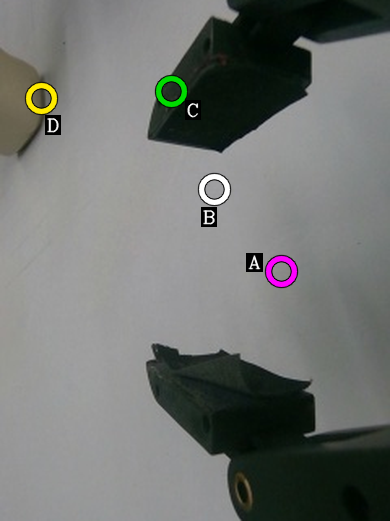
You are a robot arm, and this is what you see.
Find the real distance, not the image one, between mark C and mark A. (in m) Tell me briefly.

Close to 0.088 m.

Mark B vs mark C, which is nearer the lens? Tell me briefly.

The closer one is mark C.

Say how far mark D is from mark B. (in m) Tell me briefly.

I'd say 0.281 m.

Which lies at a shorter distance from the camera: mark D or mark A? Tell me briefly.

Mark A is in front.

